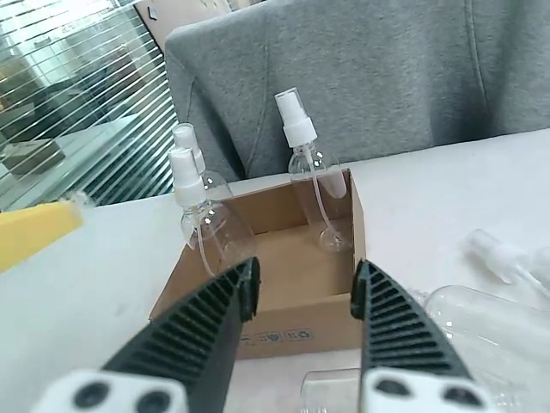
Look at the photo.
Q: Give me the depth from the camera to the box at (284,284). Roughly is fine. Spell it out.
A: fourteen inches
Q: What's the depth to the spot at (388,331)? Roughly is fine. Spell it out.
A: four inches
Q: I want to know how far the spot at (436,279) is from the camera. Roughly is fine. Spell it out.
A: thirteen inches
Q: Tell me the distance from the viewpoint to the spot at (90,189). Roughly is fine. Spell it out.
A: thirty-eight inches
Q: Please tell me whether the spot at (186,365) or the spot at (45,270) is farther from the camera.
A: the spot at (45,270)
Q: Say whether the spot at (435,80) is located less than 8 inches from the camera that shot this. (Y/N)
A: N
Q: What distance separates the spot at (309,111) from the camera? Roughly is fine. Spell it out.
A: nineteen inches
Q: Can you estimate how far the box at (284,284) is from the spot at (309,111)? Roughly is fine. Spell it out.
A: nine inches
